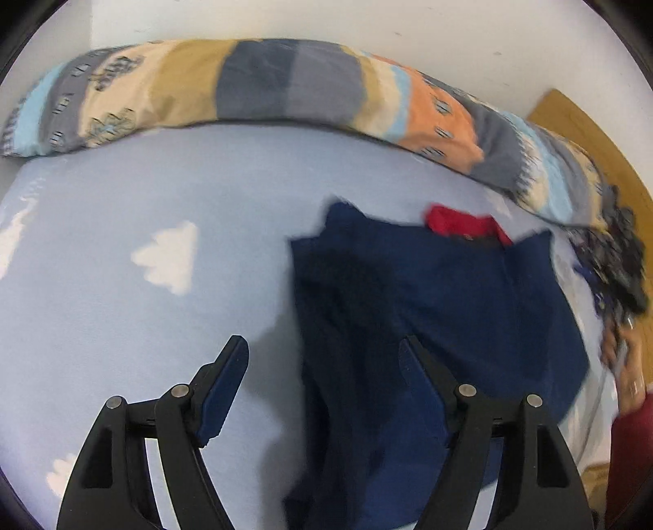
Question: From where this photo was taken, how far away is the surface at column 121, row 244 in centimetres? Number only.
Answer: 22.2

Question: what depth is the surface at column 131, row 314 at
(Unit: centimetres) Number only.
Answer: 19.3

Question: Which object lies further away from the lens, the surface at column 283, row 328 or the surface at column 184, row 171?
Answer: surface at column 184, row 171

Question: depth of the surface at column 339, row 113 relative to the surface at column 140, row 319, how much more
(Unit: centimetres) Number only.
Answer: 15.5

